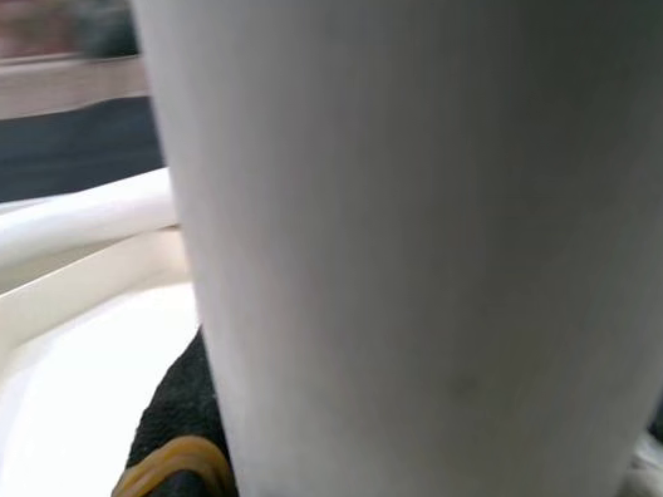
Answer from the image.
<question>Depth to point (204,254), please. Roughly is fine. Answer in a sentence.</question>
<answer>Point (204,254) has a depth from the camera of 6 centimeters.</answer>
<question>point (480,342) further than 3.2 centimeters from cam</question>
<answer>Yes.</answer>
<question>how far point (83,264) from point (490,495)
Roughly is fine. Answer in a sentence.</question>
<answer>The actual distance between point (83,264) and point (490,495) is close to 24 centimeters.</answer>
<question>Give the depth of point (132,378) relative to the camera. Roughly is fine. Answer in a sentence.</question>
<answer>In this image, the depth of point (132,378) is roughly 22 centimeters.</answer>
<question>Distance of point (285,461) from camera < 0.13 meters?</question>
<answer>Yes.</answer>
